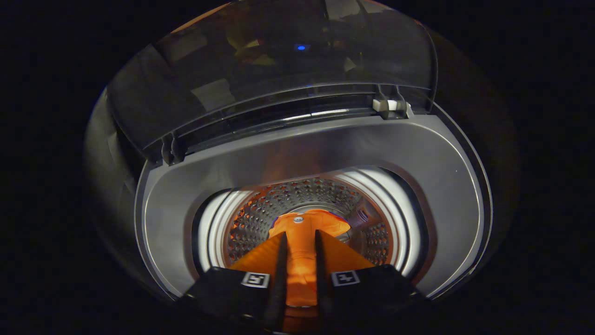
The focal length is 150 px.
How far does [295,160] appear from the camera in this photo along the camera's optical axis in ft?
0.336

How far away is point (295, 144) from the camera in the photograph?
9.3cm

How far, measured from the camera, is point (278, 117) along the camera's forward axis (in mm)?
102

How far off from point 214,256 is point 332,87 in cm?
21.0

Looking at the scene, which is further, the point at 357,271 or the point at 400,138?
the point at 400,138

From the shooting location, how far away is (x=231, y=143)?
0.094 m

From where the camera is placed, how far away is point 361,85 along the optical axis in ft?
0.281

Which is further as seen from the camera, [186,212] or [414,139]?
[186,212]

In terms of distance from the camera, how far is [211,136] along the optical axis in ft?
0.340

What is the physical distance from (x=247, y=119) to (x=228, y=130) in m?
0.019

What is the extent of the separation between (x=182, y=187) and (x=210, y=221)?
5.5 centimetres

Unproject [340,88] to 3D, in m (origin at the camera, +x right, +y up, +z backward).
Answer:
(0.027, 0.068, -0.088)

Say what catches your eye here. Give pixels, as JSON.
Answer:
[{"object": "washing machine", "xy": [418, 154]}, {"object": "soft garment", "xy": [301, 261]}, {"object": "perforated steel drum", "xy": [261, 214]}, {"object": "white tub ring", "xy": [395, 209]}, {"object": "tinted transparent lid", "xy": [279, 70]}]

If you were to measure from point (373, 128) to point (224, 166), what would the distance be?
0.106 metres

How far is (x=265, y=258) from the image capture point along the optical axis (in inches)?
3.58

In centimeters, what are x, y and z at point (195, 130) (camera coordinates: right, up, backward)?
(-8.5, 3.9, -9.6)

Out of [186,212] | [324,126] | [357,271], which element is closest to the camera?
[357,271]

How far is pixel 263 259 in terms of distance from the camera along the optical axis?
9.0 centimetres
